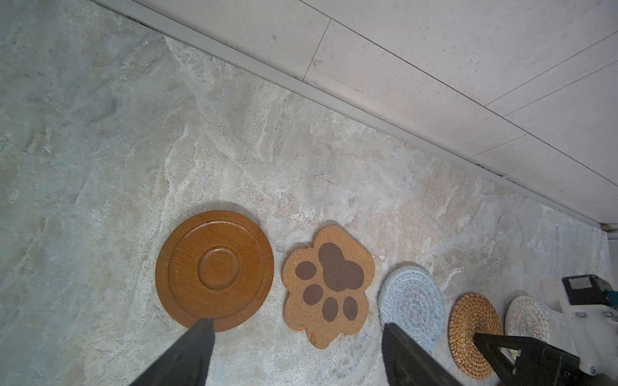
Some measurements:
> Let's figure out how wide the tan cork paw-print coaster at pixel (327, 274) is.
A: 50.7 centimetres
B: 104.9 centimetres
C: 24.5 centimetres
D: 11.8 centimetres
D
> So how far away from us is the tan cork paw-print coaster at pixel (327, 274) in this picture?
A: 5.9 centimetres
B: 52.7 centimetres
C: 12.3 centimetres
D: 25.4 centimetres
D
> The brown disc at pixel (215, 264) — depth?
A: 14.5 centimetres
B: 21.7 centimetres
B
